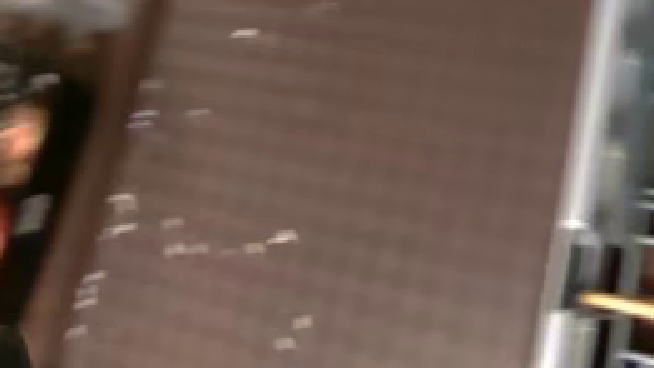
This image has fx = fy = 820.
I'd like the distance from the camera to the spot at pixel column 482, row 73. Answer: approximately 41.6 centimeters
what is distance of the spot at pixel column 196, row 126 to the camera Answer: approximately 50.1 centimeters
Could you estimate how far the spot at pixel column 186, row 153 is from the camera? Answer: approximately 50.1 centimeters
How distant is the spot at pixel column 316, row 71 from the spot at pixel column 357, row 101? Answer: approximately 3.3 centimeters
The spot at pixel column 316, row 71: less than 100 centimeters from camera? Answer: yes
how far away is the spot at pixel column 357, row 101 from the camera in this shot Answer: approximately 45.0 centimeters
